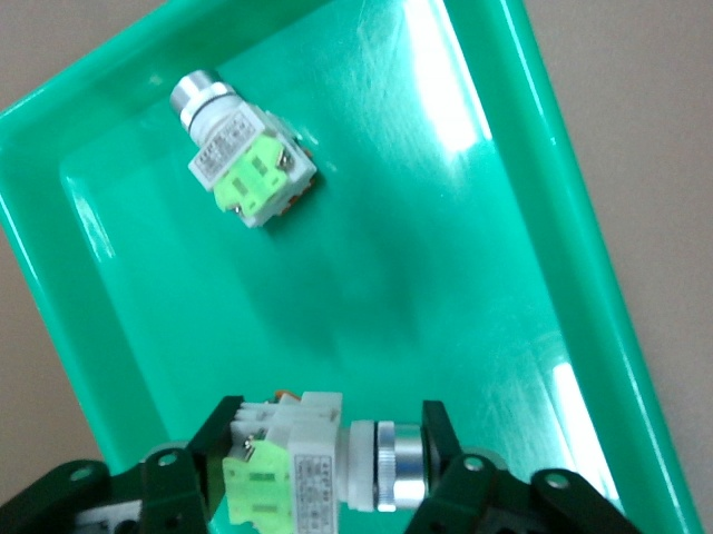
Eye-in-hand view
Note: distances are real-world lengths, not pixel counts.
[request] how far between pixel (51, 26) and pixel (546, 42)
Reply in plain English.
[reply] roughly 23.5 cm
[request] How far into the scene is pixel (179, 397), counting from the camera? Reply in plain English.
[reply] Around 23.6 cm.
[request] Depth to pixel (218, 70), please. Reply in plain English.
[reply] It's about 19.9 cm away.
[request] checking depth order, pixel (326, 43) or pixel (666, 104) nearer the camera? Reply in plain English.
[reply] It's pixel (666, 104).
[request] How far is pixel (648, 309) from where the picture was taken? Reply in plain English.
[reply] Its depth is about 17.1 cm.
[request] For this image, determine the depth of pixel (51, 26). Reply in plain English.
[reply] About 21.6 cm from the camera.
